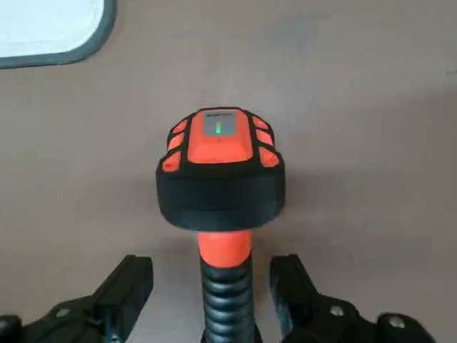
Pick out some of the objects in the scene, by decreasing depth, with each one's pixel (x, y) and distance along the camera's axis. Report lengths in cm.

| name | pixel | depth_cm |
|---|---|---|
| white tray | [33, 32] | 21.2 |
| orange and black flashlight | [221, 176] | 12.1 |

